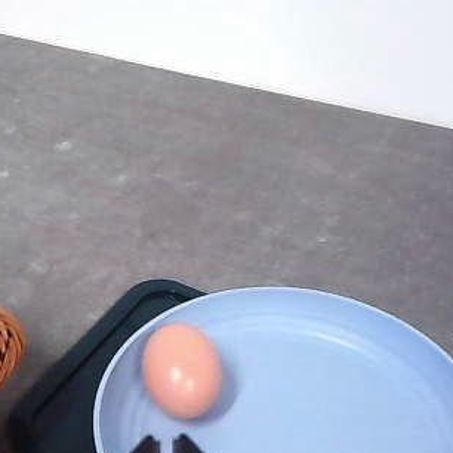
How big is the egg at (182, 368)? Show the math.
Actual span ≈ 5.2 cm
Endpoints: (182, 323), (182, 418)
Apparent span = 418 - 323 = 95 px
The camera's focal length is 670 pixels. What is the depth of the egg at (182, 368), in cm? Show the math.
Depth = focal length · actual span / apparent span = 670 · 5.2 / 95 = 36.7 cm
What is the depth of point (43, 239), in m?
0.51
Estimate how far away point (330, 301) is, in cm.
40.9
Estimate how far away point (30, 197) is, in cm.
55.7
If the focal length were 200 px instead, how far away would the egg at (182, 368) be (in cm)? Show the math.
Depth = focal length · actual span / apparent span = 200 · 5.2 / 95 = 10.9 cm
